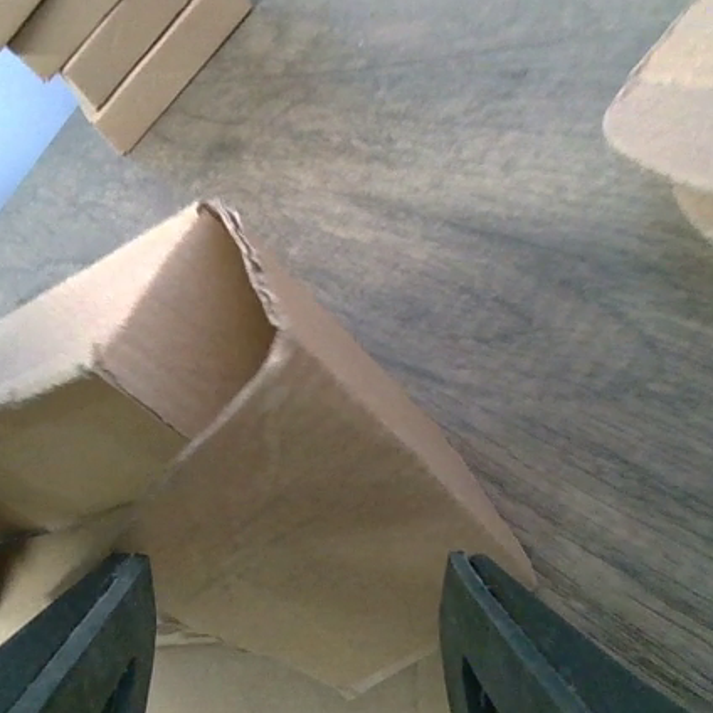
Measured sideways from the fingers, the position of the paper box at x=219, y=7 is 5.1 centimetres left.
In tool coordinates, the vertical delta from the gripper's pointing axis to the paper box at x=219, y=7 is 9.8 centimetres up.
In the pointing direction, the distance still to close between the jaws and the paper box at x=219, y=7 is 41.6 centimetres.
